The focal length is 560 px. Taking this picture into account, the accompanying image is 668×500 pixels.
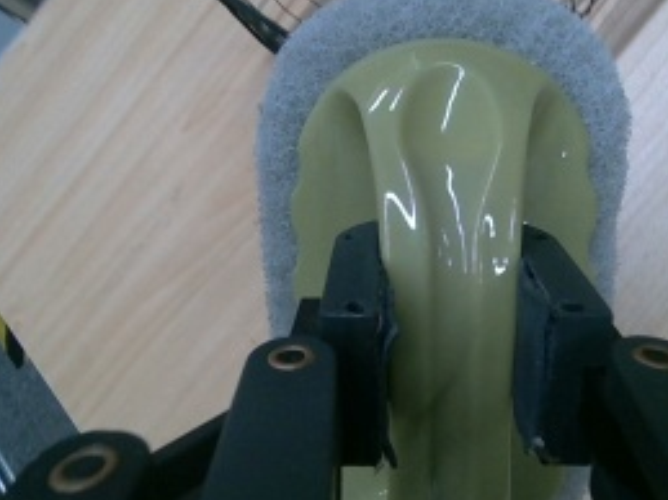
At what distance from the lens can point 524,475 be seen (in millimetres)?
93

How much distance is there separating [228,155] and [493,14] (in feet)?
0.78

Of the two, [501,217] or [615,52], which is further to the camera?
[615,52]

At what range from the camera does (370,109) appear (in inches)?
3.54

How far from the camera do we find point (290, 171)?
4.76 inches

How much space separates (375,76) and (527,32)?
0.03 m

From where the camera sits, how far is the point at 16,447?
3.860 feet

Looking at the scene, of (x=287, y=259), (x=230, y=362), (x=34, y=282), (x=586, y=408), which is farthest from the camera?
(x=34, y=282)

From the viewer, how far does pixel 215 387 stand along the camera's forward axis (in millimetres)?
291

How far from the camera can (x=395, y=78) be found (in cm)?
9.0

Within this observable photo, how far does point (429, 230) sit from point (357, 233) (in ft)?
0.05

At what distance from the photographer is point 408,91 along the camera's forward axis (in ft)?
0.29

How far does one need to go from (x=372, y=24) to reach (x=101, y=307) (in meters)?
0.28

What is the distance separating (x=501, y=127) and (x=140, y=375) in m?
0.28

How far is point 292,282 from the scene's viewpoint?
130 mm

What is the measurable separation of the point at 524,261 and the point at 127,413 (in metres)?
0.28

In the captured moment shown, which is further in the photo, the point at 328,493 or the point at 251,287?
the point at 251,287

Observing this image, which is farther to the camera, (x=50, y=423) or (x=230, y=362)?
(x=50, y=423)

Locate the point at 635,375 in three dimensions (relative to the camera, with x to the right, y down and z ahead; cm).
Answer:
(3.7, 1.5, 6.5)

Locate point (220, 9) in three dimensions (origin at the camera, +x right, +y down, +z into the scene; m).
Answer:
(-0.069, -0.149, 0.349)

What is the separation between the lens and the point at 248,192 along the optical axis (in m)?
0.31

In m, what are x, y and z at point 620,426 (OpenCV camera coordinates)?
(0.034, 0.021, 0.065)

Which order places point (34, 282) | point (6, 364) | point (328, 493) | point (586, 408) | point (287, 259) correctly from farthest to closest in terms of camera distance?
1. point (6, 364)
2. point (34, 282)
3. point (287, 259)
4. point (586, 408)
5. point (328, 493)
